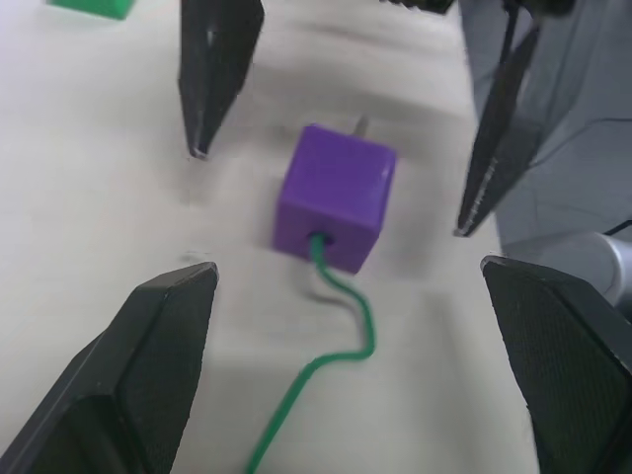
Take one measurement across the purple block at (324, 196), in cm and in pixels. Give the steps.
Actual size ≈ 2.8 cm
Edge pixels: (283, 183), (384, 215)
Apparent size = √((384 - 283)² + (215 - 183)²) = 106 px
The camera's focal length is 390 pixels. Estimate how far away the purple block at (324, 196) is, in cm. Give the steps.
Distance from the camera = focal length × actual size / apparent size = 390 × 2.8 / 106 = 10.3 cm
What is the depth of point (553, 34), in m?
0.09
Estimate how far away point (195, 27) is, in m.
0.10
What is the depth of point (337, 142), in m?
0.11
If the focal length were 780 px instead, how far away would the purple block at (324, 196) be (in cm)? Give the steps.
Distance from the camera = focal length × actual size / apparent size = 780 × 2.8 / 106 = 20.6 cm
